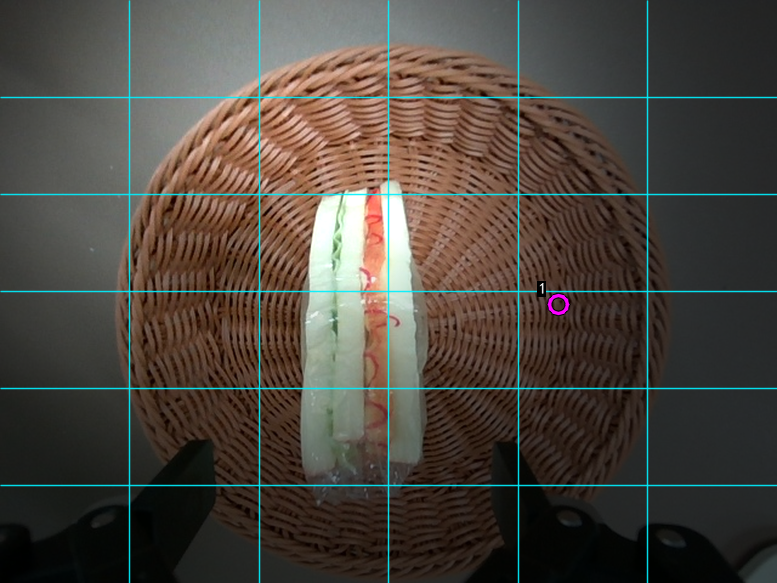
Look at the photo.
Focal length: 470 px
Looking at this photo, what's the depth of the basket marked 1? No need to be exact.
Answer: About 29 centimeters.
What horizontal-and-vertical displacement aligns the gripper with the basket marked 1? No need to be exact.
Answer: Right by 11 centimeters and up by 3 centimeters.
